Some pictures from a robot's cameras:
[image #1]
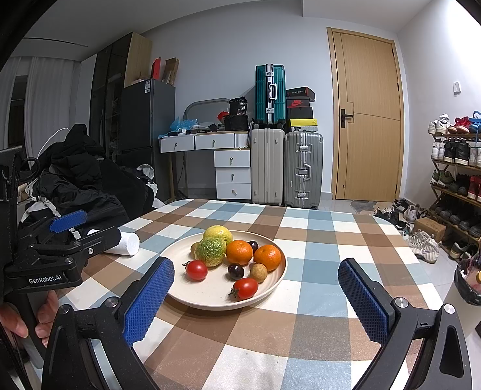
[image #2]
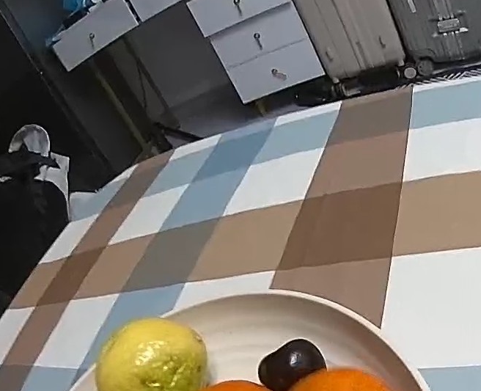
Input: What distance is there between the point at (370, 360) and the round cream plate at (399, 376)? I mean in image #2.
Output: The Euclidean distance from the point at (370, 360) to the round cream plate at (399, 376) measures 1.8 cm.
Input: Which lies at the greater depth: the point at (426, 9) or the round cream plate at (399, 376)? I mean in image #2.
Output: Of the pair the point at (426, 9) and the round cream plate at (399, 376), the one farther out is the point at (426, 9).
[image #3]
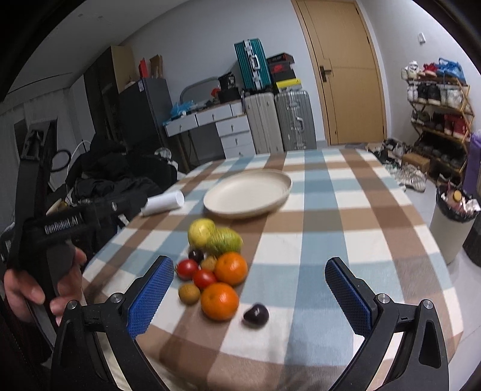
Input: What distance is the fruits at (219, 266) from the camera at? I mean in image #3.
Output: Looking through the camera, the fruits at (219, 266) are about 22.5 cm away.
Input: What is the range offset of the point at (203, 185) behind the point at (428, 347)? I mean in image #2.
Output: The additional distance from the camera to the point at (203, 185), beyond the point at (428, 347), is 23.7 cm.
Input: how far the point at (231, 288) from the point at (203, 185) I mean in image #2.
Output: The segment joining the point at (231, 288) and the point at (203, 185) has a length of 15.7 cm.
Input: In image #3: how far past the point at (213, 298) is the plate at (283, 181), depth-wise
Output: Relative to the camera, the plate at (283, 181) is deeper than the point at (213, 298) by 26.2 cm.
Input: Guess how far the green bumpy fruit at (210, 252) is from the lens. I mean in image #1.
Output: The camera sees the green bumpy fruit at (210, 252) at a depth of 29.4 cm.
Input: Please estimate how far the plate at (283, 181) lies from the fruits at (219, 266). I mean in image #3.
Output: distance from the plate at (283, 181) to the fruits at (219, 266) is roughly 28.4 cm
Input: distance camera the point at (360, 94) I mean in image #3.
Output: The distance between the camera and the point at (360, 94) comes out to 204.4 cm.
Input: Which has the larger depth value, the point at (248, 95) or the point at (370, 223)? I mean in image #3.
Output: When the point at (248, 95) and the point at (370, 223) are compared by camera distance, the farther is the point at (248, 95).
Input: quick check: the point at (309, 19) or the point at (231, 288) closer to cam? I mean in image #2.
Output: Of the point at (309, 19) and the point at (231, 288), the shallower in depth is the point at (231, 288).
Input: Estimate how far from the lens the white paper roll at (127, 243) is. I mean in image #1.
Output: The estimated depth of the white paper roll at (127, 243) from the camera is 33.1 cm.
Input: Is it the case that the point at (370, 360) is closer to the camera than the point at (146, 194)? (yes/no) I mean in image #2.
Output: Yes
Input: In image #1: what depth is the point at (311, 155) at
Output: In camera coordinates, the point at (311, 155) has a depth of 191.2 cm.
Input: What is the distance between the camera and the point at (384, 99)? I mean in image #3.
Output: The point at (384, 99) sits 195.1 cm from the camera.
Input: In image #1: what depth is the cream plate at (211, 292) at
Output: The range from the camera to the cream plate at (211, 292) is 25.4 cm.
